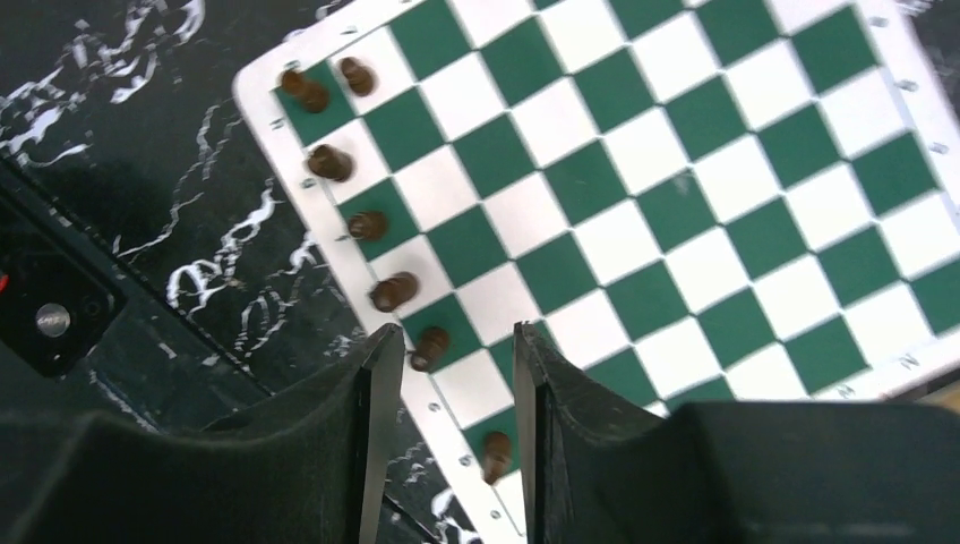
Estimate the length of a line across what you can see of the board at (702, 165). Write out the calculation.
True span ≈ 33.7 cm
Endpoints: (351, 305), (932, 74)
Span in the image = √((932 - 351)² + (305 - 74)²) = 625 px
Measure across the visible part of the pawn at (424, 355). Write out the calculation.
True span ≈ 2.7 cm
Endpoints: (414, 369), (443, 330)
Span in the image = √((443 - 414)² + (369 - 330)²) = 49 px
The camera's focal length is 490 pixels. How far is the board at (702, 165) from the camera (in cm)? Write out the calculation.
Depth = focal length · true span / span in the image = 490 · 33.7 / 625 = 26.4 cm
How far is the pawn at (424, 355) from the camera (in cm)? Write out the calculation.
Depth = focal length · true span / span in the image = 490 · 2.7 / 49 = 27.0 cm
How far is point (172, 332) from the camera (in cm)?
29.5
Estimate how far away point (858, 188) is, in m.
0.263
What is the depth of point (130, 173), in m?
0.285
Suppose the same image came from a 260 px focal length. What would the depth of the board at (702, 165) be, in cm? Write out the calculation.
Depth = focal length · true span / span in the image = 260 · 33.7 / 625 = 14.0 cm
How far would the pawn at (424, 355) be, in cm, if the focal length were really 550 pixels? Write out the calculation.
Depth = focal length · true span / span in the image = 550 · 2.7 / 49 = 30.3 cm
